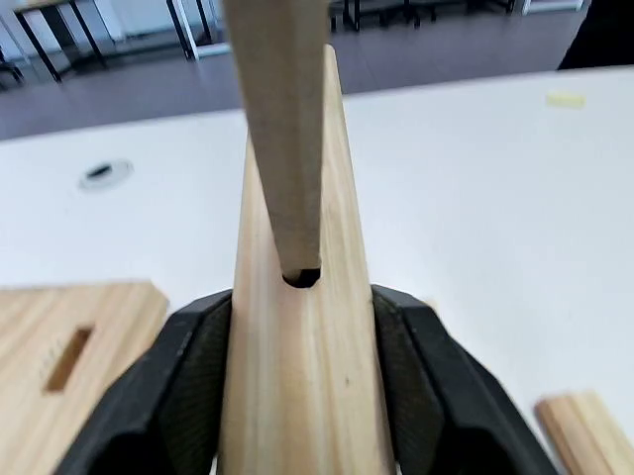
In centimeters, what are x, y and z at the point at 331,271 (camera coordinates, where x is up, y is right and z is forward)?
(-0.2, 0.6, 8.7)

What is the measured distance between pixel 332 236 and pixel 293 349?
3.6 centimetres

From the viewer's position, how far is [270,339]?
0.079 m

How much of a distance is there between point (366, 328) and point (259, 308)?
30 millimetres

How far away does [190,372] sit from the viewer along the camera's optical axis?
0.061m

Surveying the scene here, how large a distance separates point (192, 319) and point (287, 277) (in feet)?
0.087

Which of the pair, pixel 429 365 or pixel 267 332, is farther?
pixel 267 332

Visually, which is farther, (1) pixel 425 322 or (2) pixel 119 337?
(2) pixel 119 337

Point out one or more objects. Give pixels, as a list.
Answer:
- short loose crossbar [575,427]

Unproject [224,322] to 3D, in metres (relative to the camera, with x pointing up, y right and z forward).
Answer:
(-0.015, -0.023, 0.080)

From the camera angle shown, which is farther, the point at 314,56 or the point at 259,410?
the point at 259,410

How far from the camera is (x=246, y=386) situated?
0.074 meters

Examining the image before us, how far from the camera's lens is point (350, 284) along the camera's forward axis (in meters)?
0.085

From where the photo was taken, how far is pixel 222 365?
0.077m

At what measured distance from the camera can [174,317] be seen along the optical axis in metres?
0.071

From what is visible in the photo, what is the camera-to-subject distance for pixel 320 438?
0.069 meters

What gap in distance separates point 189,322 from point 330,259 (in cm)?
4.1

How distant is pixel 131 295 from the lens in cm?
13.9
